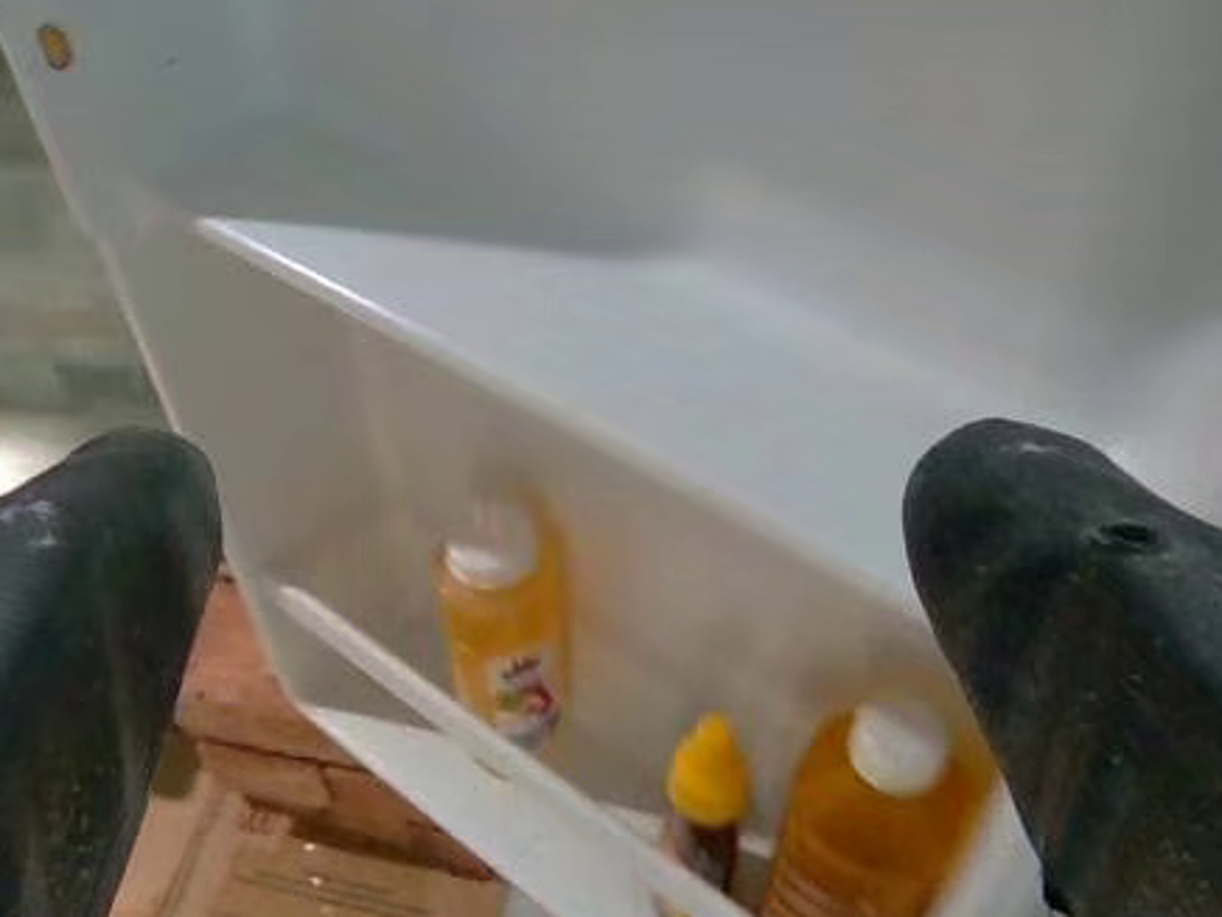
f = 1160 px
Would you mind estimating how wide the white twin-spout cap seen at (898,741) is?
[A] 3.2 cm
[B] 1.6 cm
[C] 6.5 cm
[A]
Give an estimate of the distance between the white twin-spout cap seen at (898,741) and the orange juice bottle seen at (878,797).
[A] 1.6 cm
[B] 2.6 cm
[B]
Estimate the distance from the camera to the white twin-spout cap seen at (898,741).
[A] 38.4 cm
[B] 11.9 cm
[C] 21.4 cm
[A]
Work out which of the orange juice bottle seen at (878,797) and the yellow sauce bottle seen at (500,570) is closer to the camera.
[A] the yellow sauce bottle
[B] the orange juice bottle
[B]
